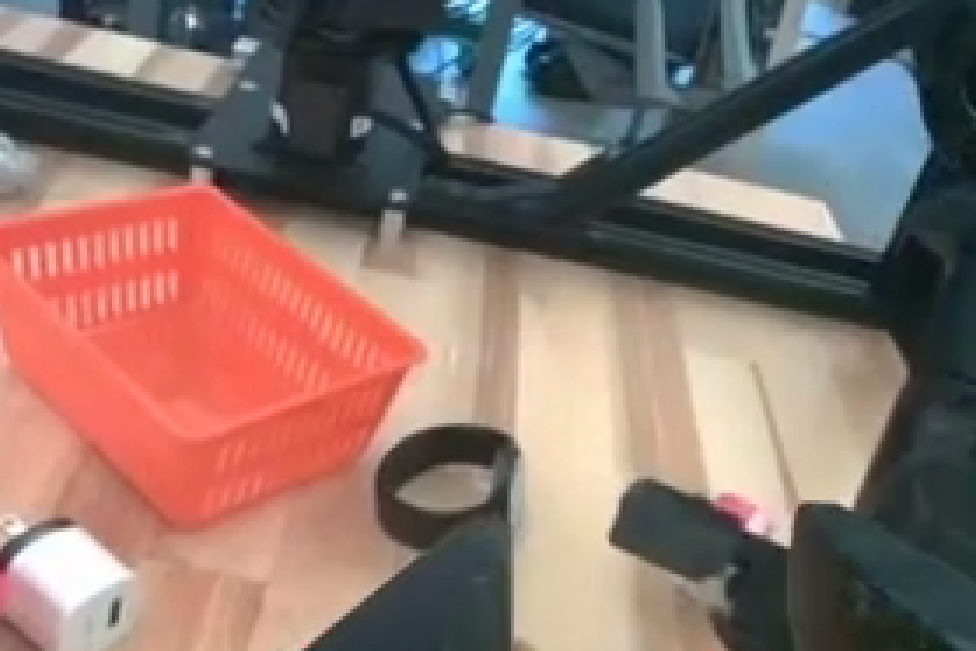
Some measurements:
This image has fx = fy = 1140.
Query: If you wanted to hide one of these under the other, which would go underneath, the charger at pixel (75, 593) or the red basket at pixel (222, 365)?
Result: The charger
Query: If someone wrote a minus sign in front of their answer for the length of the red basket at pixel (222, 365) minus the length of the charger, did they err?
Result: Yes
